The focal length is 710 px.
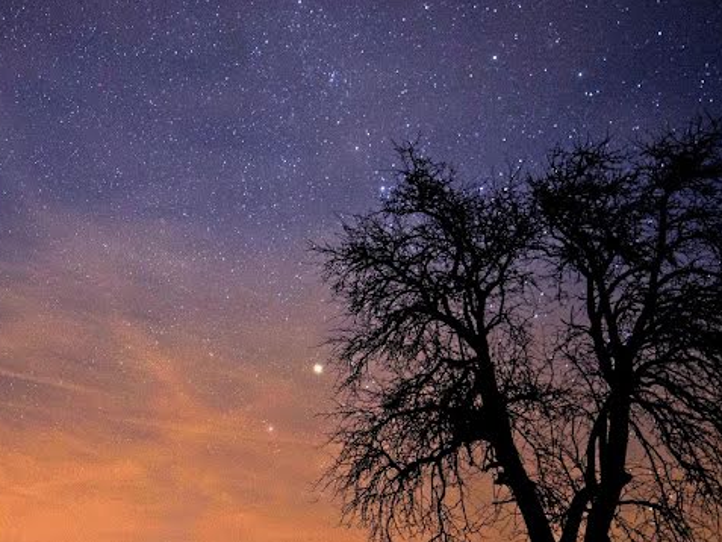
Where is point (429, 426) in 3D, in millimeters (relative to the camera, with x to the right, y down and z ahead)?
(1210, 2834, 13431)

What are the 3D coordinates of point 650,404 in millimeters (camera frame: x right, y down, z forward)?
(4969, 2330, 13441)

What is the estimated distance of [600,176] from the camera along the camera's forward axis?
14.5m

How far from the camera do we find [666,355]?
13.7 metres

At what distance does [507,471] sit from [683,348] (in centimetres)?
372

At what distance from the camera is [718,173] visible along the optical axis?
46.6 feet

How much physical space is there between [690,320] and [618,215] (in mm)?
2209

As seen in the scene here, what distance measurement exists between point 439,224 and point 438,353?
8.44 ft

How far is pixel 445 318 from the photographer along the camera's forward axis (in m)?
14.4

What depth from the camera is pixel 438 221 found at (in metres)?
14.7

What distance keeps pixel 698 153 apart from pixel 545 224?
3014 mm

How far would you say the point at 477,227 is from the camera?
47.7 ft

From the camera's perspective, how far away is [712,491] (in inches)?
506

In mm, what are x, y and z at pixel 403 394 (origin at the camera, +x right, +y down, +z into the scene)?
(764, 2305, 13646)

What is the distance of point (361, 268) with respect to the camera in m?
14.5

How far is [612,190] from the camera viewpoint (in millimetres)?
14278

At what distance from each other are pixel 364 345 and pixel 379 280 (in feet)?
4.39
